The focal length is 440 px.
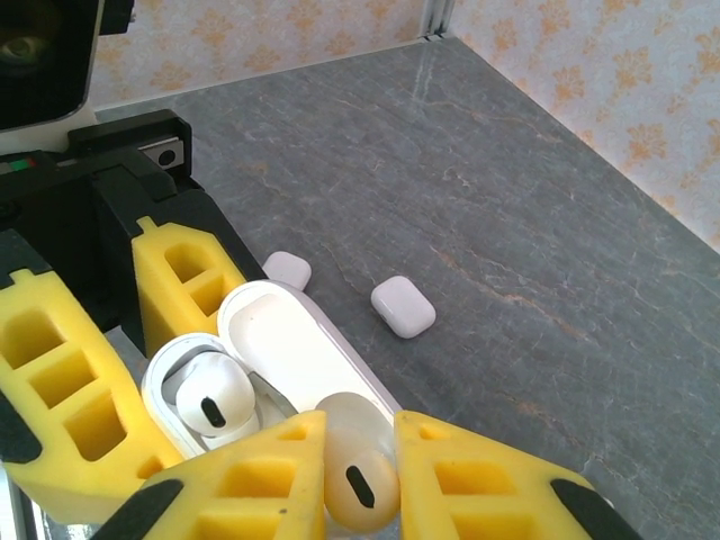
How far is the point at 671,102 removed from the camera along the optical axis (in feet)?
1.748

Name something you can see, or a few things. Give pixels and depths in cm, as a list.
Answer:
- lid [296, 338]: 9.7 cm

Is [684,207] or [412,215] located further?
[684,207]

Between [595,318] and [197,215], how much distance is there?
0.434 m

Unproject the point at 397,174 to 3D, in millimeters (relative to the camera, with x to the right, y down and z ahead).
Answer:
(40, -111, 534)

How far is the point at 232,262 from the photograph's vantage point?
4.73 inches

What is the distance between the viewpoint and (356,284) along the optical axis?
1.430 feet

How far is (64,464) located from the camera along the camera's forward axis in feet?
0.275

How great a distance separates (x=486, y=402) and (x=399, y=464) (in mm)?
337

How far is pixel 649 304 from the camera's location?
0.463 m

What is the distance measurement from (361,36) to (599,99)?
15.80 inches

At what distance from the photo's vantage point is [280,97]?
1.967 feet

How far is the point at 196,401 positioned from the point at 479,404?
0.334 meters

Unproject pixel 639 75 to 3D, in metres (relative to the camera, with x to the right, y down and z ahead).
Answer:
(0.349, -0.241, 0.552)

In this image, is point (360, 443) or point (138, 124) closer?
point (360, 443)

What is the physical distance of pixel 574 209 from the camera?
1.757ft

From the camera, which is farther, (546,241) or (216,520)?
(546,241)

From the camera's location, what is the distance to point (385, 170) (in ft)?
1.758
